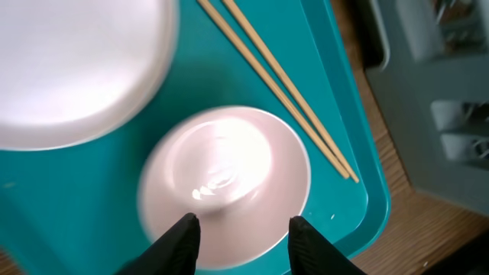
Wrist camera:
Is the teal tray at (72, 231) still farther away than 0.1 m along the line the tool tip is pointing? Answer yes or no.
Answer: No.
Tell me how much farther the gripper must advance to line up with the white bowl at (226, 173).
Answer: 0.113 m.
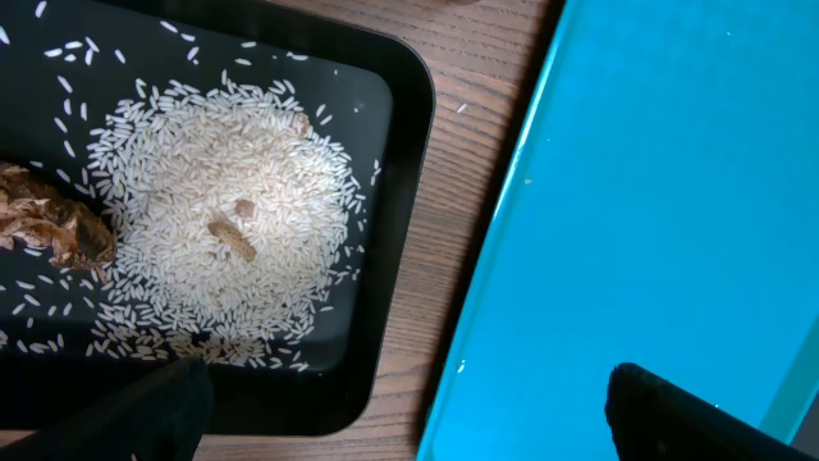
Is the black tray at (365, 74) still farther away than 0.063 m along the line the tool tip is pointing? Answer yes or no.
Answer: Yes.
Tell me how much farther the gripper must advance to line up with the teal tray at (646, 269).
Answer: 0.162 m.
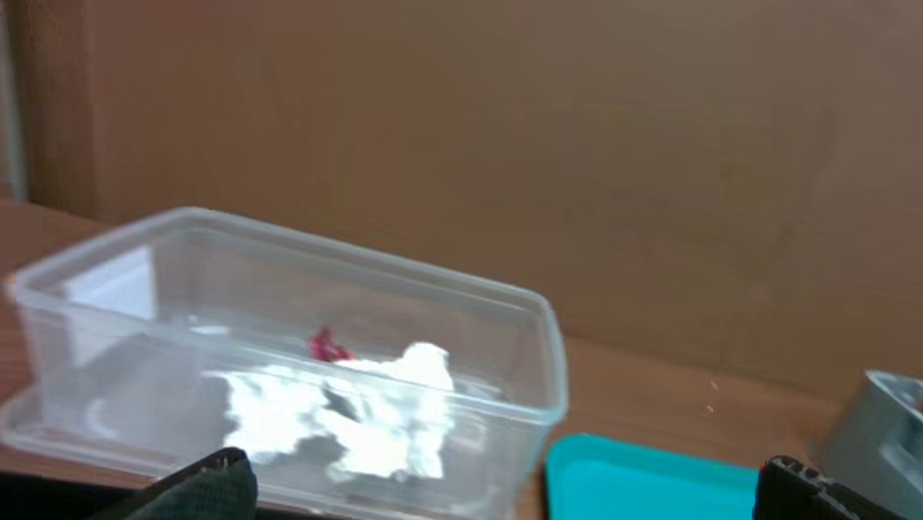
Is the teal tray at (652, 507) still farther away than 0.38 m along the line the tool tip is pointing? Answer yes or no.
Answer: No.
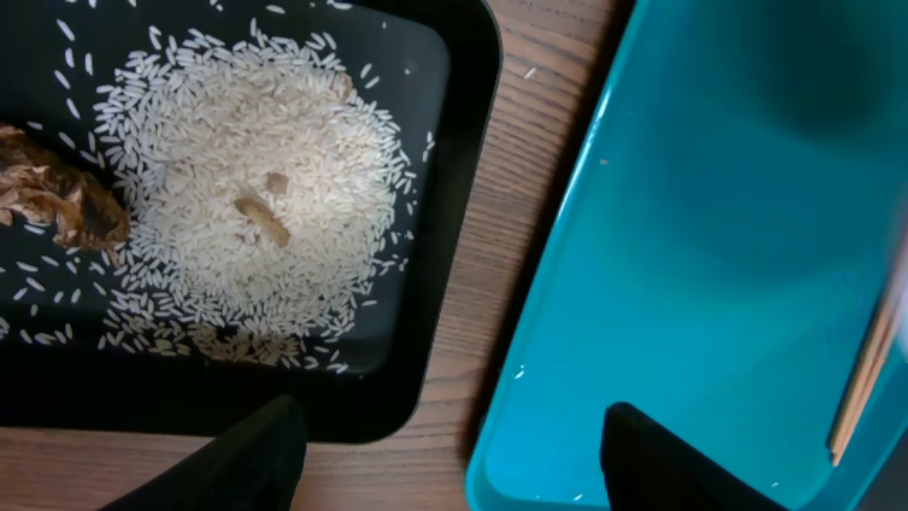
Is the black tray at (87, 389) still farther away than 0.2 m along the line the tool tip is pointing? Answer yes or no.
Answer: No.
